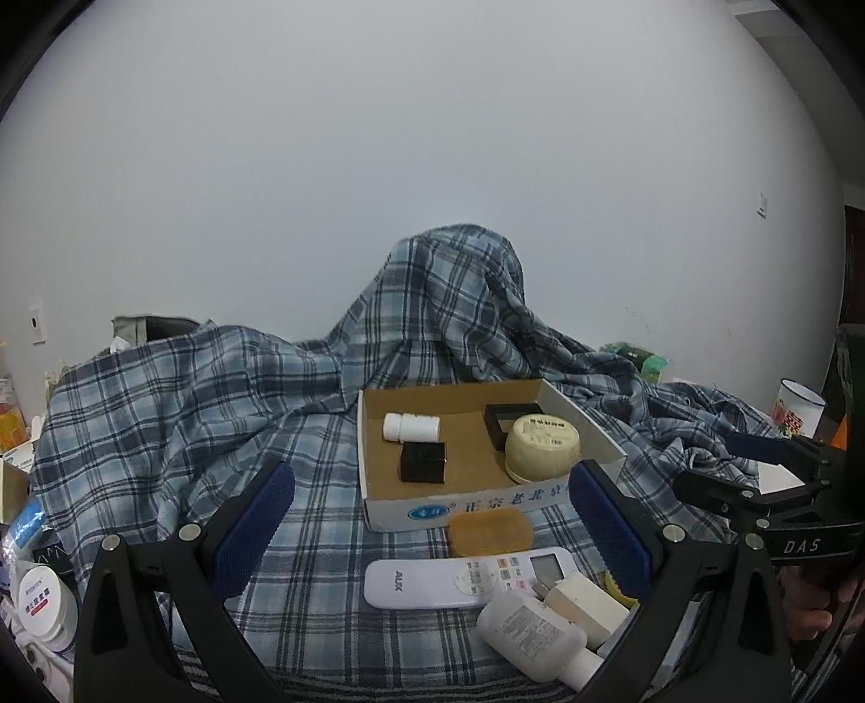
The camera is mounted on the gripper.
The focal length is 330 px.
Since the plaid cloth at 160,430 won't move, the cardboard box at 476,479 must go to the left in the image to meet it.
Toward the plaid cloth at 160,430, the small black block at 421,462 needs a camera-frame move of 273 mm left, 18 mm up and 31 mm back.
